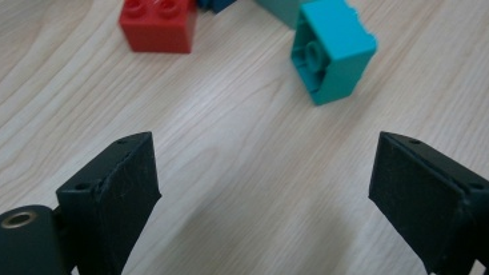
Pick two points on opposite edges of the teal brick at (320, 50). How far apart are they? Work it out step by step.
Physical size ≈ 3.7 cm
Edges: (293, 64), (365, 28)
Apparent size = √((365 - 293)² + (64 - 28)²) = 80 px
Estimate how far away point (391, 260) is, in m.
0.111
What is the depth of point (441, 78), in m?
0.144
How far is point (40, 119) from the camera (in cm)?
13.5
